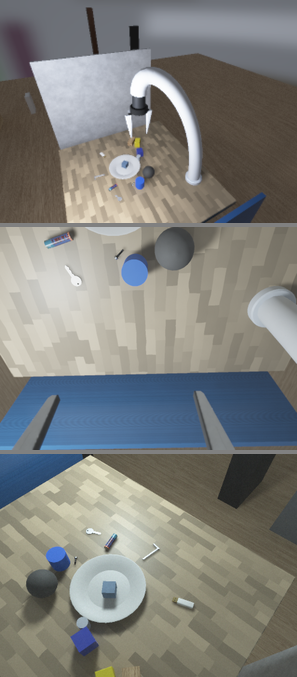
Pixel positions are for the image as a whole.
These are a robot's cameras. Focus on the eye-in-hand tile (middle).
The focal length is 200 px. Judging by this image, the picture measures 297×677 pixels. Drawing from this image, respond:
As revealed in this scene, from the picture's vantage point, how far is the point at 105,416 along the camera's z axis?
0.52 m

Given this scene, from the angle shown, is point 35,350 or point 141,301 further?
point 35,350

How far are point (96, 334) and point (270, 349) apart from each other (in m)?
0.44

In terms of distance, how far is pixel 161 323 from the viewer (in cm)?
45.2

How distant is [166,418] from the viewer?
511 mm

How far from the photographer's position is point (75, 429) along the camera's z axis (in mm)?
493

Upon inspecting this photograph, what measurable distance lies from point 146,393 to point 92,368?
17.4cm

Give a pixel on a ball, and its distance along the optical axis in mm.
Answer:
[174,248], 299 mm

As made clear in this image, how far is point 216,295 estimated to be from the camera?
0.41 metres

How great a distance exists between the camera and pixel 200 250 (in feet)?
1.19

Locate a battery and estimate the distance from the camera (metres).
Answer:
[59, 240], 0.339 metres

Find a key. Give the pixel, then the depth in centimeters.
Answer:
(74, 277), 38.8 centimeters

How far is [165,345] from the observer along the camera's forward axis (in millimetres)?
489

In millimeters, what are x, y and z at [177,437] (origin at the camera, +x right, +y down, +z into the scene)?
(69, 238, 469)

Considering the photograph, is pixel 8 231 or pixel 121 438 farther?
pixel 121 438

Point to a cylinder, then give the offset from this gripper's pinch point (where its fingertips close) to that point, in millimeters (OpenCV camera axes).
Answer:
(134, 270), offset (-13, -147, 240)

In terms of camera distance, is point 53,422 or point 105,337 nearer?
point 105,337

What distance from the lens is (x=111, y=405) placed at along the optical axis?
0.55 meters

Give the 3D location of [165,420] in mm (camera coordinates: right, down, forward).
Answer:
(44, 213, 505)

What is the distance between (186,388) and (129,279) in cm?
38.2

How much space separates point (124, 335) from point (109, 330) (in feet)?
0.12

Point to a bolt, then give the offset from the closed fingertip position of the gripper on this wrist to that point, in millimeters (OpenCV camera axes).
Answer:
(118, 254), offset (-44, -184, 262)
